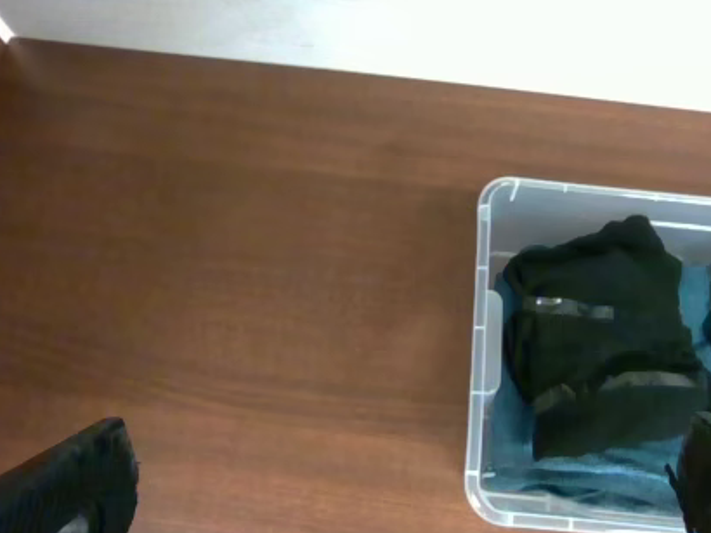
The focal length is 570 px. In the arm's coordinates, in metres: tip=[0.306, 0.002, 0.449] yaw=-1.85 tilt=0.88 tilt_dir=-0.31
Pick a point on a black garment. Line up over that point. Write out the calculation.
Black garment: pixel (593, 330)
Spot straight below the gripper: (395, 491)
Error right in the image ≈ 0.157 m
Error up in the image ≈ 0.119 m
Image right, in the arm's axes = (cos(yaw), sin(yaw)) = (cos(-1.85), sin(-1.85)) = (-0.276, -0.961)
Image up, in the arm's axes = (-sin(yaw), cos(yaw)) = (0.961, -0.276)
Move = error right · image right + error up · image up = 0.157 · (-0.276, -0.961) + 0.119 · (0.961, -0.276) = (0.071, -0.184) m
Goal = tip + move = (0.306, 0.002) + (0.071, -0.184) = (0.377, -0.182) m
Distance to move = √(0.071² + (-0.184)²) = 0.197 m
Lined up already (within 0.02 m)? 0.197 ≥ 0.02, so no
